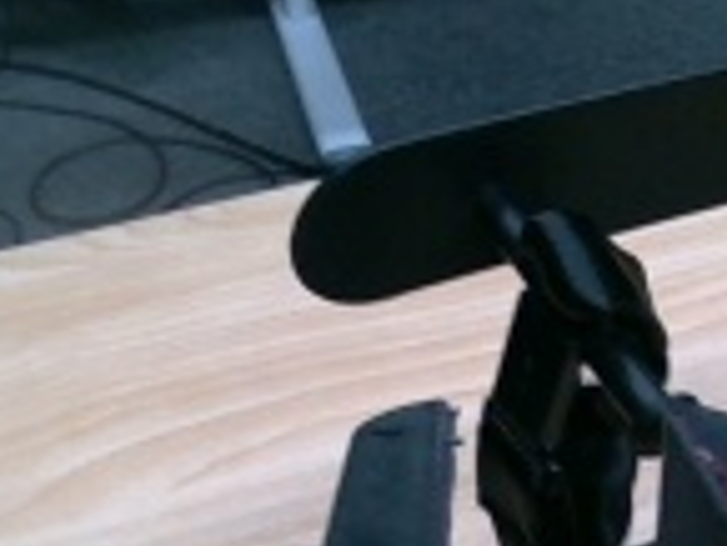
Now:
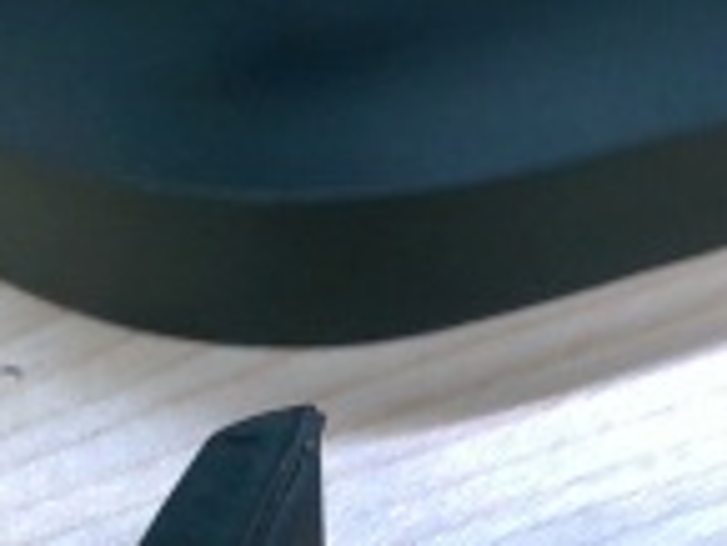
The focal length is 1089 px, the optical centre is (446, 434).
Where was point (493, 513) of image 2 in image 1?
out of view
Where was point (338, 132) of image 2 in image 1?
out of view
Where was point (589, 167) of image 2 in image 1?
out of view
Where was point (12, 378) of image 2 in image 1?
out of view
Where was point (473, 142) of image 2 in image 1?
out of view
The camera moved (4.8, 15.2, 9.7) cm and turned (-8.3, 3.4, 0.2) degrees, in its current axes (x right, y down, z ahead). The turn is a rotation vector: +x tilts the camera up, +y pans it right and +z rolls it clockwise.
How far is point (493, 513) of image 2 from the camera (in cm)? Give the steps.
In image 1: out of view, so can't triangulate
Estimated depth ≈ 13.4 cm
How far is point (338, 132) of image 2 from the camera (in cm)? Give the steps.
In image 1: out of view, so can't triangulate
Estimated depth ≈ 16.2 cm
